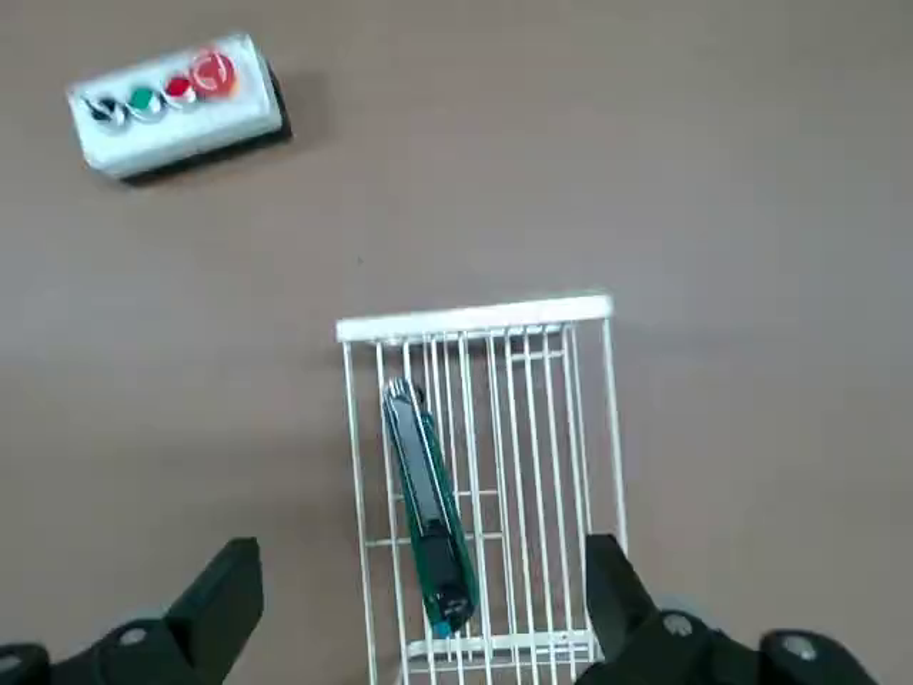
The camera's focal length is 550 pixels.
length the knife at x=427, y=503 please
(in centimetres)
I make the knife at x=427, y=503 about 20.4 cm.
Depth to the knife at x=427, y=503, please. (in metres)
0.422 m.
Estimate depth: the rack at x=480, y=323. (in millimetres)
Its depth is about 348 mm.
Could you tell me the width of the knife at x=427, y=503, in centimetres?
I'd estimate 3.9 cm.
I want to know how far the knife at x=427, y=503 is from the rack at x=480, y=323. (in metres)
Around 0.158 m, point to point.
